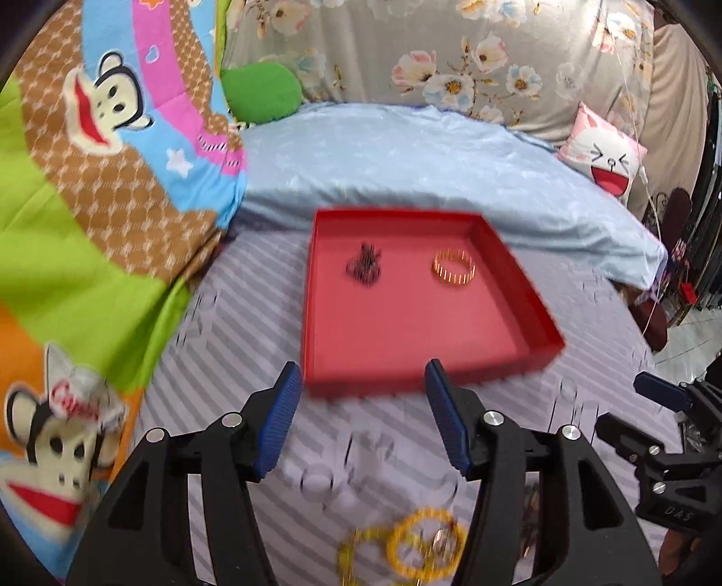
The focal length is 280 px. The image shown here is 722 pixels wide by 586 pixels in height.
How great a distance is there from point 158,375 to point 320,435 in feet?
0.59

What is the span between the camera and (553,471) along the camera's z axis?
5.2 centimetres

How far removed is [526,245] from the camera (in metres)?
0.48

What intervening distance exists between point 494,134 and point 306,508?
1.20m

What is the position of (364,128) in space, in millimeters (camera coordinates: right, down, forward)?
(11, -493, 726)

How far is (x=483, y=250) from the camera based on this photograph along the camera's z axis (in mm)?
367

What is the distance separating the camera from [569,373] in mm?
239

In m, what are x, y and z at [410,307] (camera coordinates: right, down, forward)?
(0.054, 0.015, 0.301)

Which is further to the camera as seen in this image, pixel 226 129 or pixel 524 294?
pixel 226 129

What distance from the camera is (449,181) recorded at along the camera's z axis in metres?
0.48

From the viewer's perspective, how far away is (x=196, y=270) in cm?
33.5

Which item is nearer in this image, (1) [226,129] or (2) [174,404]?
(2) [174,404]

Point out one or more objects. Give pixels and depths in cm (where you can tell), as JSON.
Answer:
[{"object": "dark tangled chain", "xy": [365, 266]}, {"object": "pale blue pillow", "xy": [405, 153], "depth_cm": 57.5}, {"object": "grey striped bedsheet", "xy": [226, 324], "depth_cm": 27.4}, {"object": "gold ribbed bangle", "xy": [454, 268]}, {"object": "red tray", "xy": [537, 316], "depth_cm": 25.5}, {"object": "bright cartoon monkey blanket", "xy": [90, 180]}]

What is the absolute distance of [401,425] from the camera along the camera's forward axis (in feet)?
0.69

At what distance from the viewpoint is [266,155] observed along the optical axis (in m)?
0.53

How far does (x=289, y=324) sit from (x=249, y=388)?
3.19 inches

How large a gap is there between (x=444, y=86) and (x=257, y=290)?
1119mm

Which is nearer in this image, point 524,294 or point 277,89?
point 524,294
